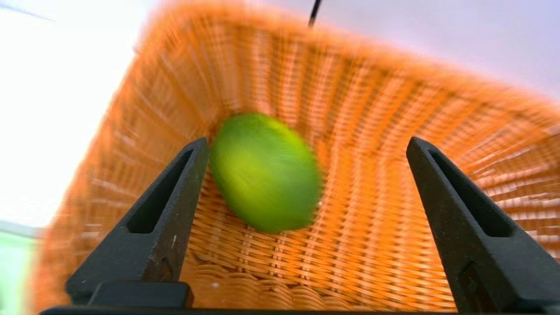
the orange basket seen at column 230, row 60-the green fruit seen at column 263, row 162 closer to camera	the green fruit
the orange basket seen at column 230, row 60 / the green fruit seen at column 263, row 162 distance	7.9 cm
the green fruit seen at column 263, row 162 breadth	6.3 cm
